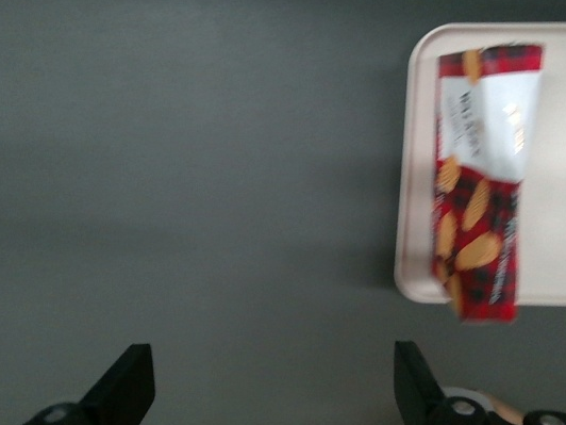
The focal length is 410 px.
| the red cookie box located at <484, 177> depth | 306 millimetres |
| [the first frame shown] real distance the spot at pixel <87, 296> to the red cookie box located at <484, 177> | 430 millimetres |
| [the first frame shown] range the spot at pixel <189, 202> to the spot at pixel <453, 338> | 322 millimetres |
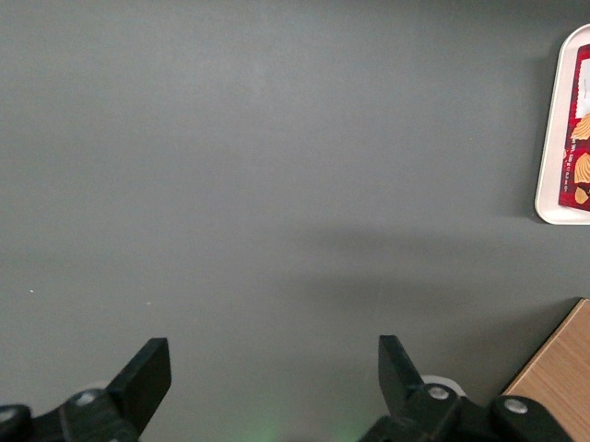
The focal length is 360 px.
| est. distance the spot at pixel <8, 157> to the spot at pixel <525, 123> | 773 millimetres |
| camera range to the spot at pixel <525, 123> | 499 millimetres |
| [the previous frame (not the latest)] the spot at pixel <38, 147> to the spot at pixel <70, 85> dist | 75 millimetres |
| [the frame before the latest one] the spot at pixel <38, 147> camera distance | 432 millimetres |
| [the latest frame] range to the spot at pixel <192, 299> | 597 millimetres |
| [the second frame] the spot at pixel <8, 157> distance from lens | 555 millimetres |
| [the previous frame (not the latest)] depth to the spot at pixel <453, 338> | 446 millimetres |
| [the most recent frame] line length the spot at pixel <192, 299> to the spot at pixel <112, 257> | 149 millimetres |
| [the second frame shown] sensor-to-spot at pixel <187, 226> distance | 567 millimetres |
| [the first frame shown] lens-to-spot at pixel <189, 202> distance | 432 millimetres |
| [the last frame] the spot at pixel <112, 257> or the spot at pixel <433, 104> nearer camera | the spot at pixel <433, 104> |
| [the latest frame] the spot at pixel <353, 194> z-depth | 538 millimetres |
